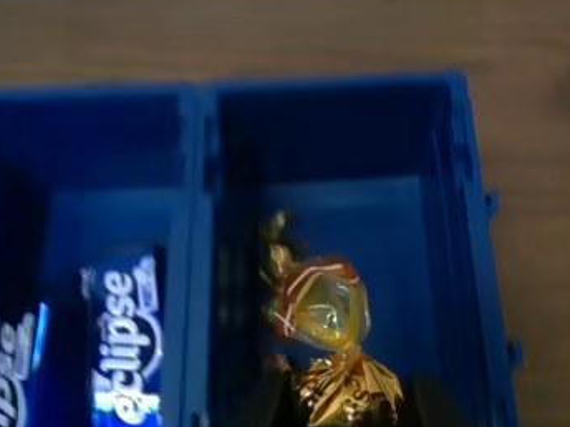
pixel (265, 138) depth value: 0.236m
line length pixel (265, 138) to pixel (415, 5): 0.150m
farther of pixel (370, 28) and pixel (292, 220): pixel (370, 28)
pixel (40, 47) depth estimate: 0.322m
